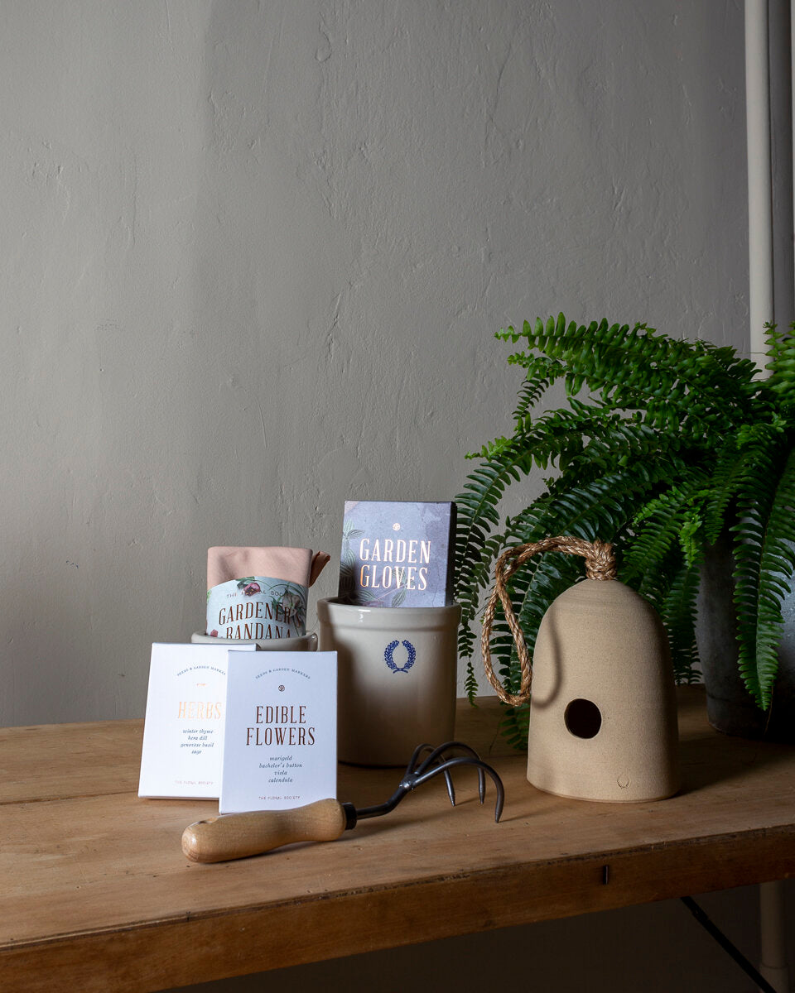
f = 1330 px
Which is at less depth: the braided rope handle at (500, 592) or the wooden tool handle at (262, 831)?

wooden tool handle

Tell me how far into the scene point (423, 656) sits, measured from the camera. Use cm. Digits only.

120.8

Along the viewing direction, how far away is the metal rake tine at (468, 763)? Use cm. Digits only.

110.4

how far away is the ceramic birdhouse at (593, 685) from the camera in this shot
Use cm. Digits only.

111.9

Let me know whether the floral print label at (257, 609) is farther from the camera than 80cm. Yes or no?

Yes

how far away is point (297, 698) from the camera in this shot
Use cm. Digits only.

111.8

